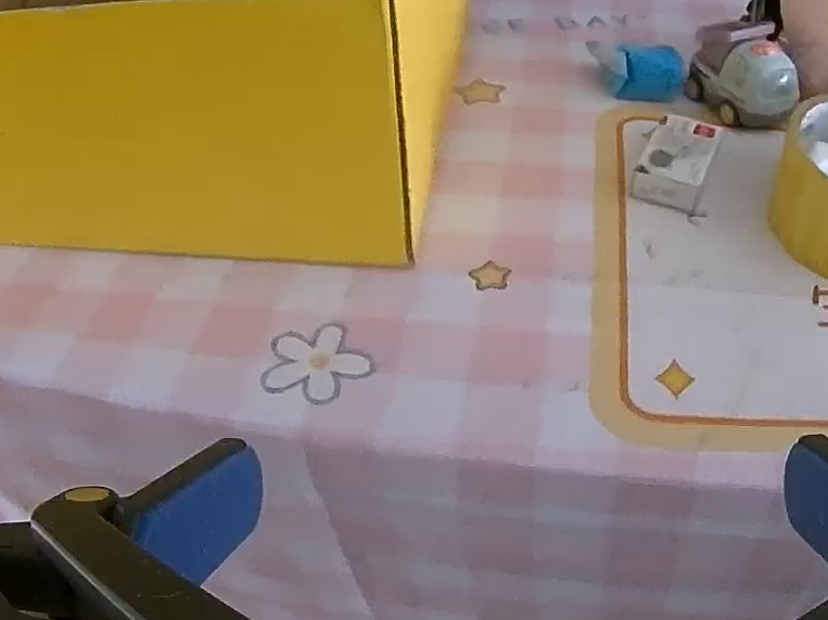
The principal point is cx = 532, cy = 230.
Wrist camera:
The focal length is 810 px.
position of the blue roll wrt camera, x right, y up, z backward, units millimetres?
(60, 95, -415)
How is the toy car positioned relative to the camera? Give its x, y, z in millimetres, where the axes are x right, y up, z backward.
(110, 89, -394)
